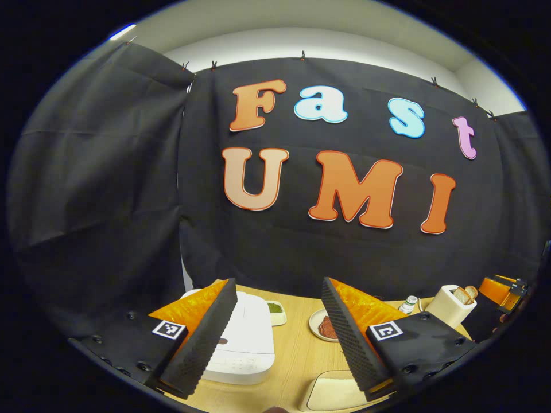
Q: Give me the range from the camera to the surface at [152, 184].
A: approx. 28.9 in
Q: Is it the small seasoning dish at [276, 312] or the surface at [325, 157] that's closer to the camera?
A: the small seasoning dish at [276, 312]
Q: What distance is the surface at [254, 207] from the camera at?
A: approx. 31.7 in
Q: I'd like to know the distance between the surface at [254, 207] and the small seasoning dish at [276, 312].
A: approx. 20.0 in
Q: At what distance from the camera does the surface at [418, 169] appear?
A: approx. 22.3 in
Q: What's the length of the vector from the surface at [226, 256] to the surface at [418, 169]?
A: approx. 40.1 in
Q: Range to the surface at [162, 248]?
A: approx. 32.5 in
